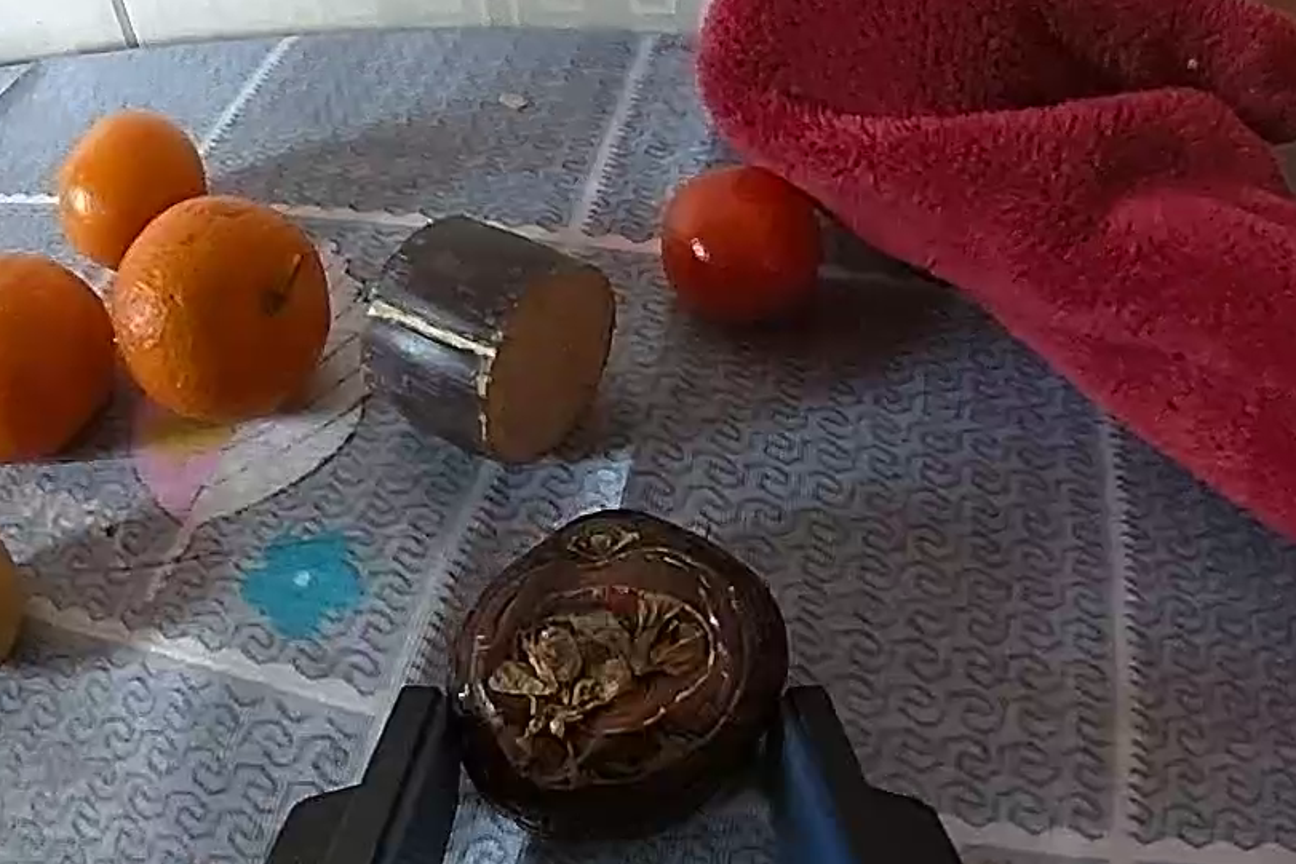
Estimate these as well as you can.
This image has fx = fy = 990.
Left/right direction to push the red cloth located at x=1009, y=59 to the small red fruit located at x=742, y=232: left.
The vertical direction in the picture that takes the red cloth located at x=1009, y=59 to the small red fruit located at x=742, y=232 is down.
